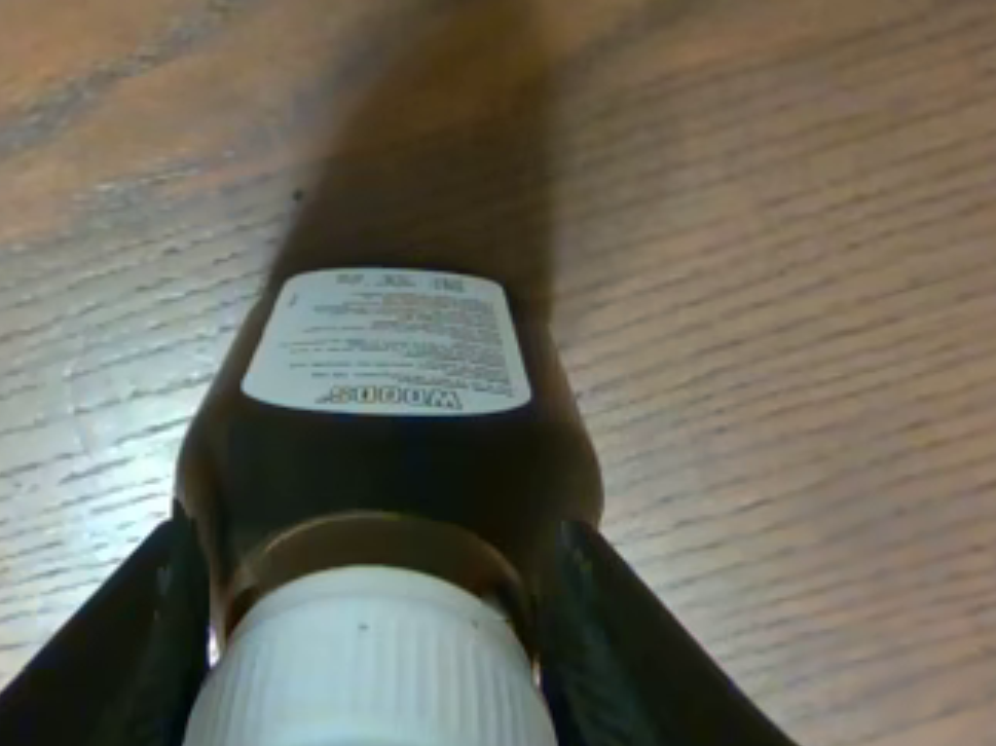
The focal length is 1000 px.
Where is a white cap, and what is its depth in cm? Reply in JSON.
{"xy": [371, 695], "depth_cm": 7.1}
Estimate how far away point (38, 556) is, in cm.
19.4
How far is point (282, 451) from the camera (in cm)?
10.1
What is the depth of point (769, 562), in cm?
18.1
